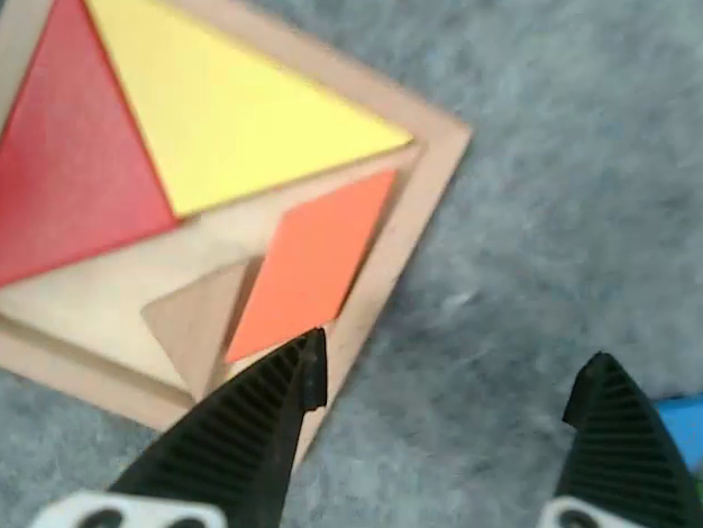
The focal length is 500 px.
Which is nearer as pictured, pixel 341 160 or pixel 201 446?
pixel 201 446

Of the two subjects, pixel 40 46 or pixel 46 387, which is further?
pixel 46 387

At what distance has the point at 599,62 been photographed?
15.1 cm

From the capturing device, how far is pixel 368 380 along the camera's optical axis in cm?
16.3

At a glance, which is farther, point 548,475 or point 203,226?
point 548,475

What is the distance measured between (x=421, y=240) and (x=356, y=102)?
1.80 inches

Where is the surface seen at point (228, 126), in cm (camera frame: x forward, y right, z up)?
(13.7, -3.3, 3.7)

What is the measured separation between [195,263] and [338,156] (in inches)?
2.07

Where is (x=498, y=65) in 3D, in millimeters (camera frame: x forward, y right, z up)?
(149, 43, 58)

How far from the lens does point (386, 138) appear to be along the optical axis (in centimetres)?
14.1

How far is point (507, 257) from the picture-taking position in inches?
6.25

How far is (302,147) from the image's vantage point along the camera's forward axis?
140 millimetres

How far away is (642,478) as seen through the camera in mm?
82

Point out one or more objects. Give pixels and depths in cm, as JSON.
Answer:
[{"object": "tan triangle", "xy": [198, 321], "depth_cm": 15.3}, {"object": "tray", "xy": [387, 246], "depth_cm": 14.8}, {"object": "orange parallelogram", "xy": [315, 260], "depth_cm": 14.7}]

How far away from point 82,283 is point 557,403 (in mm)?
154

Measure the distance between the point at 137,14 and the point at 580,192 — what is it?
135 millimetres

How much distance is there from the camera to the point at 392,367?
0.535ft

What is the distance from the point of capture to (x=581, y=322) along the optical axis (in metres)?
0.165
